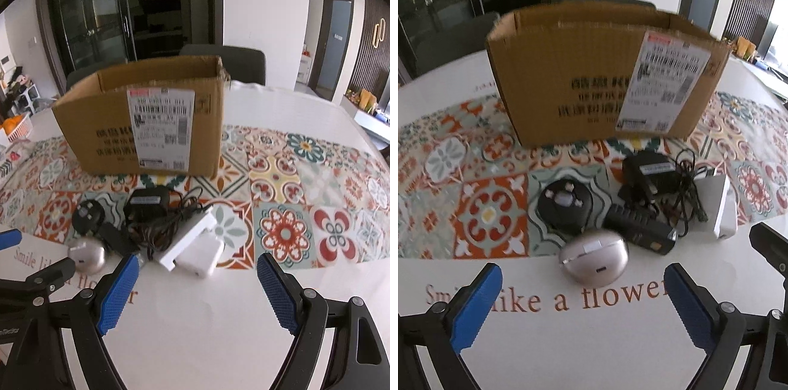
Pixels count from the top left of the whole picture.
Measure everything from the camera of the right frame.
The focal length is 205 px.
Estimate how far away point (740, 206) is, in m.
0.215
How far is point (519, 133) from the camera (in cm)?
21.7
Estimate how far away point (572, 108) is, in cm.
19.3
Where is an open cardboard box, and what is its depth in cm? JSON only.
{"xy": [602, 82], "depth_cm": 16.5}
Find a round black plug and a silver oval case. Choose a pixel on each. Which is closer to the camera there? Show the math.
Round black plug: pixel (564, 205), depth ~ 18.9 cm
Silver oval case: pixel (593, 260), depth ~ 16.6 cm
Comparison: 16.6 < 18.9
Answer: silver oval case
